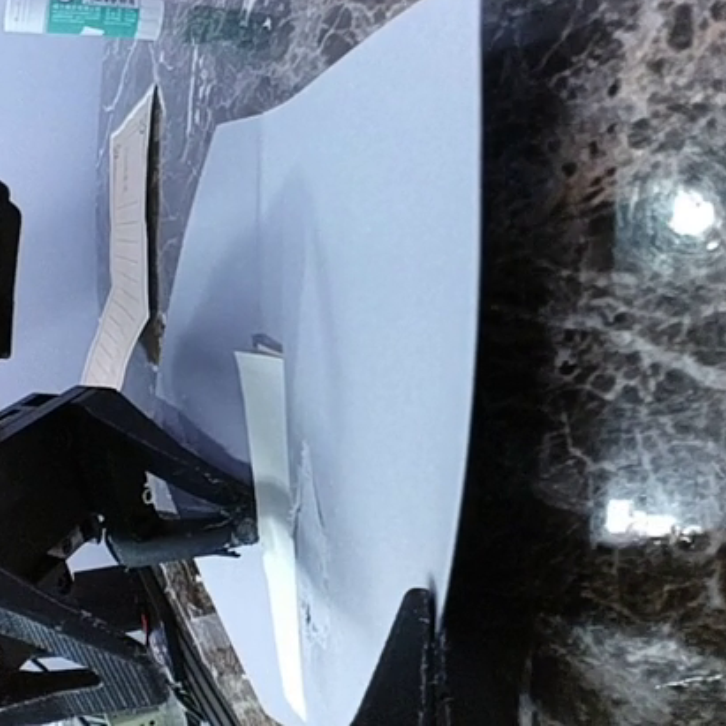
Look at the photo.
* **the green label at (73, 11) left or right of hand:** left
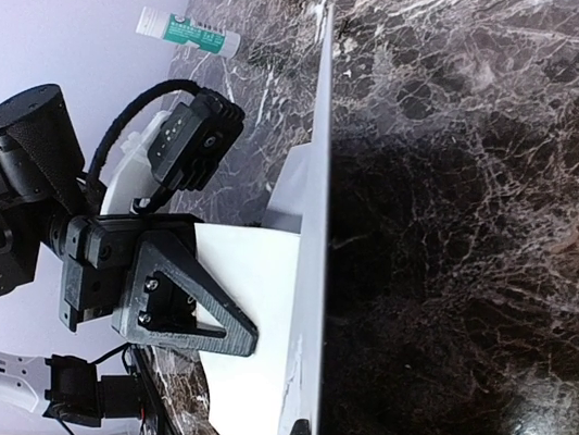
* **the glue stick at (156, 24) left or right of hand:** left
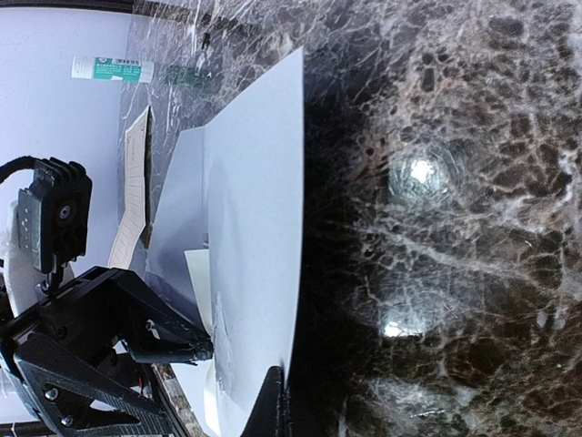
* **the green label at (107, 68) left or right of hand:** left
